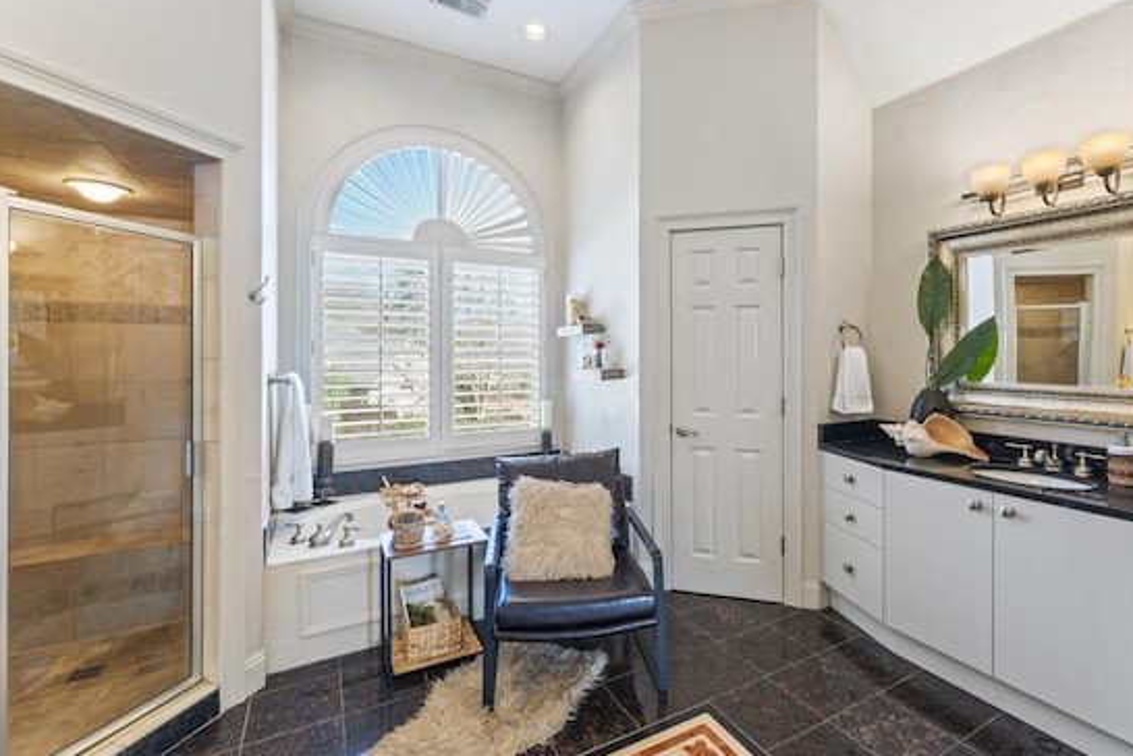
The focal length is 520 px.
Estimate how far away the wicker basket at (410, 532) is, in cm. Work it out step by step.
Opposite edges: (410, 509), (410, 549)
Real size ≈ 18.6 cm
Size in the image = 549 − 509 = 40 px
Distance = focal length × real size / size in the image = 520 × 18.6 / 40 = 241.8 cm
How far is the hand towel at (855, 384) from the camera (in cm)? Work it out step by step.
Opposite edges: (852, 345), (852, 415)
Real size ≈ 37.1 cm
Size in the image = 415 − 345 = 70 px
Distance = focal length × real size / size in the image = 520 × 37.1 / 70 = 275.6 cm
